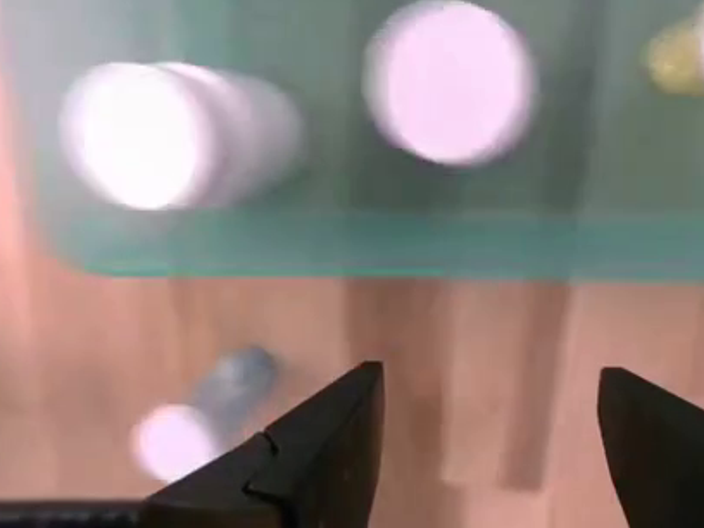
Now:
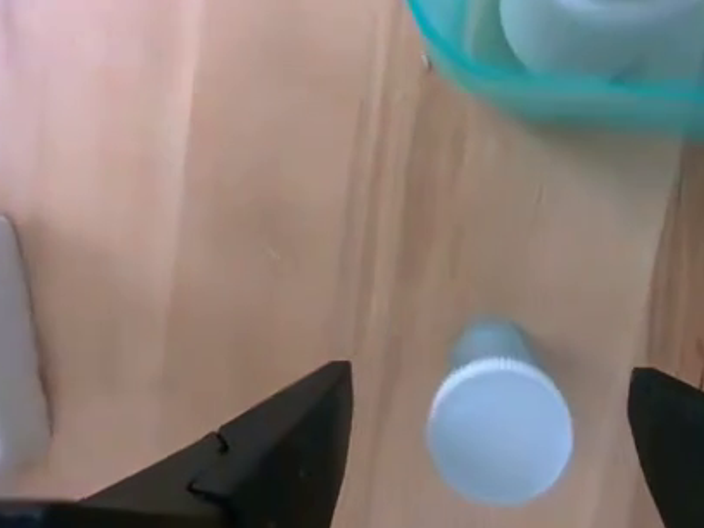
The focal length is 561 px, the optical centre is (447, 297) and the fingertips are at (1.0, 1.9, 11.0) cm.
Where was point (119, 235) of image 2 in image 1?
out of view
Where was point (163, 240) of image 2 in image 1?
[22, 315]
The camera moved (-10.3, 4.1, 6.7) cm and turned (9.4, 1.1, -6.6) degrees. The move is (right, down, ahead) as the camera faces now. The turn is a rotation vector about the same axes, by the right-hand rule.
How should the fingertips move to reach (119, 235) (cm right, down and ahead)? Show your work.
In image 1: out of view, so can't triangulate
Depth ≈ 16.0 cm
Right of the camera = (x − centre x) × depth / focal length = (119 − 447) × 16.0 / 561 = -9.4 cm
Down from the camera = (y − centre y) × depth / focal length = (235 − 297) × 16.0 / 561 = -1.8 cm
Offset = (right, down, depth) − fingertips = (-9.4, -1.8, 16.0) − (1.0, 1.9, 11.0) = (-10.4, -3.7, 5.0) cm
Would closing now pinch that exact spot? no
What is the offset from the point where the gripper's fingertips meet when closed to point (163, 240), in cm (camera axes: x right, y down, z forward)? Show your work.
In image 1: (22, 315)
Lens distortion: small
Without the rotation = (22, 315) rotated by (-9.4, -1.1, 6.6) degrees = (-5, 358)
Disparity in x = -5 − 163 = -168 px
Pixels from centre = -5 − 447 = -452 px
Depth = (focal length × move right − pixels from centre × move ahead) / disparity = (561 × (-10.3) − (-452) × 6.7) / (-168) = (-5778.3 − (-3028.4)) / (-168) = -2749.9 / (-168) = 16.4 cm
Right of the camera = (x − centre x) × depth / focal length = (163 − 447) × 16.4 / 561 = -8.3 cm
Down from the camera = (y − centre y) × depth / focal length = (240 − 297) × 16.4 / 561 = -1.7 cm
Offset = (right, down, depth) − fingertips = (-8.3, -1.7, 16.4) − (1.0, 1.9, 11.0) = (-9.3, -3.6, 5.4) cm
Would closing now pinch that exact spot? no
